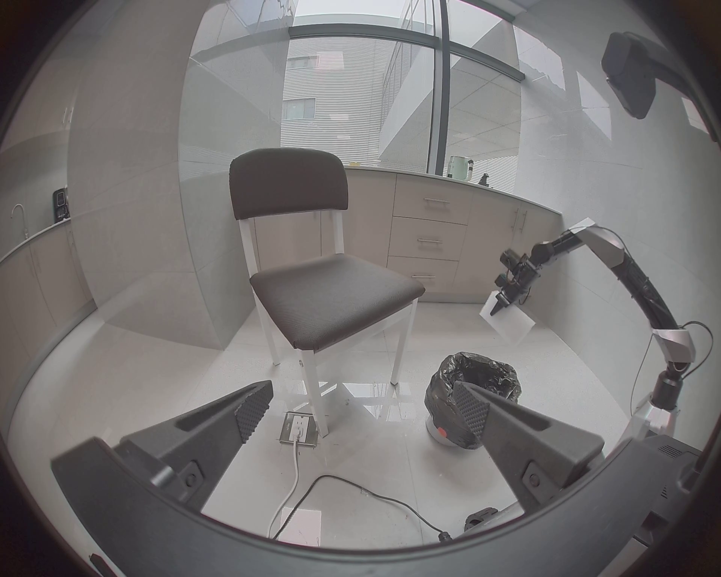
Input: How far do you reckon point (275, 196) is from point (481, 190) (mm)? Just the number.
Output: 1042
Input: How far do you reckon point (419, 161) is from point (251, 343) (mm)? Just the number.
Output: 1650
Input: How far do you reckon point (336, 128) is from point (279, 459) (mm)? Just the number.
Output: 1856
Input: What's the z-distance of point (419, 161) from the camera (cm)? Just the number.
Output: 130.2
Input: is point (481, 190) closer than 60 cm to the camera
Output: No
